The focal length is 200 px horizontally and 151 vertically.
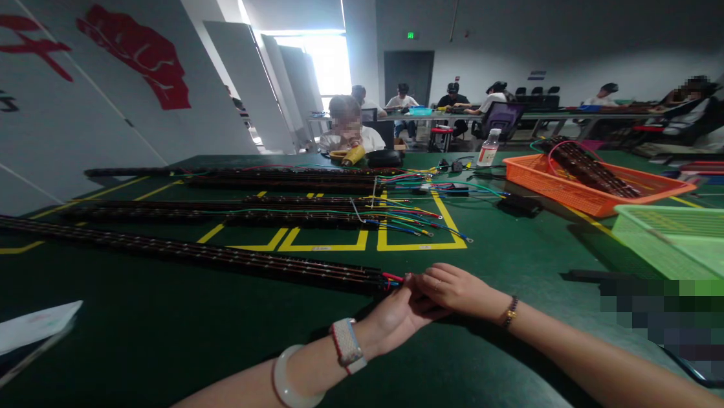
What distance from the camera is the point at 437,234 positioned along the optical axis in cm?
46.6

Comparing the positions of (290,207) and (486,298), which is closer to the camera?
(486,298)

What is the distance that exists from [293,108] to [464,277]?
3.754 m

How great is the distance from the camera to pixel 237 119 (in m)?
1.681

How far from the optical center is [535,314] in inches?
9.22

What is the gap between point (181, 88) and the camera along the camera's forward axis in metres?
1.347

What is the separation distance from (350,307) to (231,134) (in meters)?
1.807

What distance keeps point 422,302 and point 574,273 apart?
0.290m

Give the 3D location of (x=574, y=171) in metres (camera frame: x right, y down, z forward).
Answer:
(0.734, -0.151, 0.609)

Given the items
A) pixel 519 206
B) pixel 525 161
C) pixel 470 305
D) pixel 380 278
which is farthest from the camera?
pixel 525 161

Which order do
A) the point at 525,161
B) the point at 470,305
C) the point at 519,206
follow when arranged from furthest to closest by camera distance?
the point at 525,161, the point at 519,206, the point at 470,305

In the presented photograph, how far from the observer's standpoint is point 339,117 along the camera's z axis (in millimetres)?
1185

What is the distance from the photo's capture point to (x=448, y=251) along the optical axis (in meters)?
0.421

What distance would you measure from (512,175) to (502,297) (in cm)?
63.6

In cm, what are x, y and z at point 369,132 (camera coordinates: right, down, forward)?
(5.3, -61.1, 133.5)

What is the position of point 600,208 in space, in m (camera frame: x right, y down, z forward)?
(0.642, 0.016, 0.463)

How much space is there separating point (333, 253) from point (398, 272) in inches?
5.88

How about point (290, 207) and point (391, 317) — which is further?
point (290, 207)

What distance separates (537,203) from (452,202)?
22.4cm

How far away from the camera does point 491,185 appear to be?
0.692m

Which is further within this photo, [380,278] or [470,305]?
[380,278]

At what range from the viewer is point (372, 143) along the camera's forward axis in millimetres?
1337

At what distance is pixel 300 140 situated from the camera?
3.579m
